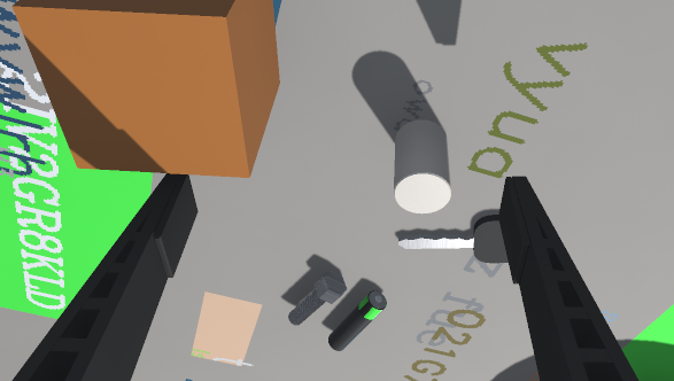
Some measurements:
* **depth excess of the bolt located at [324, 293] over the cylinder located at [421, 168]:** 0.077 m
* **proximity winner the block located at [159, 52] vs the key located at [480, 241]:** The block
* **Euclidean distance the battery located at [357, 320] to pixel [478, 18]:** 0.162 m
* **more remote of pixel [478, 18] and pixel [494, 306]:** Pixel [494, 306]
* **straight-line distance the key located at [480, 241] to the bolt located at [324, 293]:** 0.075 m
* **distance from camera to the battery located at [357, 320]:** 0.285 m
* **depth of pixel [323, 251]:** 0.267 m
